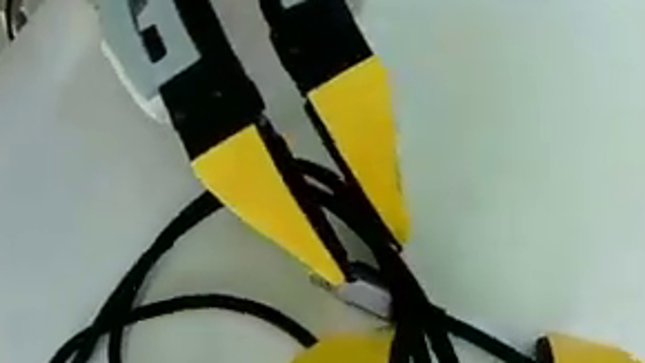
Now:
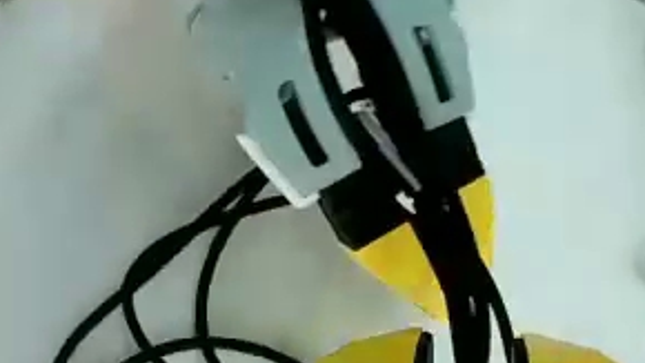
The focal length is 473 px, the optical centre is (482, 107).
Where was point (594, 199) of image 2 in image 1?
[641, 68]
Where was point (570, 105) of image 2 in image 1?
out of view
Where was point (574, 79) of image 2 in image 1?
out of view
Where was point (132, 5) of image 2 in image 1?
out of view
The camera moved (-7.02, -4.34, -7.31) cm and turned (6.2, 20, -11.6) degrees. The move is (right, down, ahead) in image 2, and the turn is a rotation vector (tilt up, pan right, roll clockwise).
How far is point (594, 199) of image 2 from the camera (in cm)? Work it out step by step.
Same point in image 1: (641, 68)
Lens distortion: too large to triangulate
Estimated depth ≈ 27.6 cm
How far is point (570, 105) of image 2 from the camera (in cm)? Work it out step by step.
Same point in image 1: out of view, so can't triangulate
Estimated depth ≈ 33.0 cm
